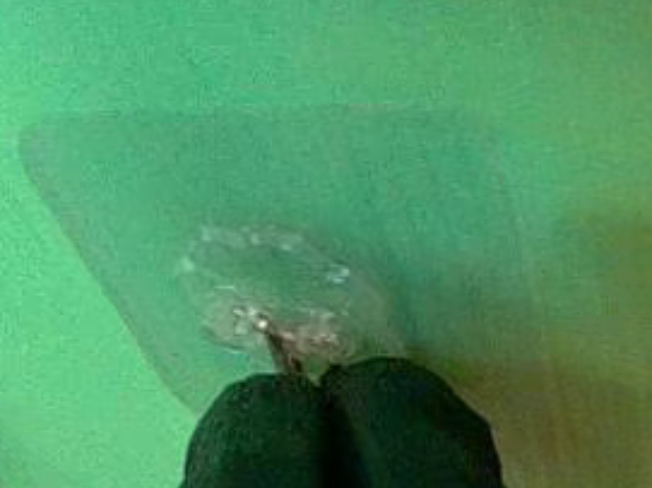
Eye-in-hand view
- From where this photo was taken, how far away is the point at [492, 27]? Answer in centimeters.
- 6.7 cm
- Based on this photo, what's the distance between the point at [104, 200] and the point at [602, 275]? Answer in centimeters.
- 5.0 cm
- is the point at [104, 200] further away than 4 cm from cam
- yep
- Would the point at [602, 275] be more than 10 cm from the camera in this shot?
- nope
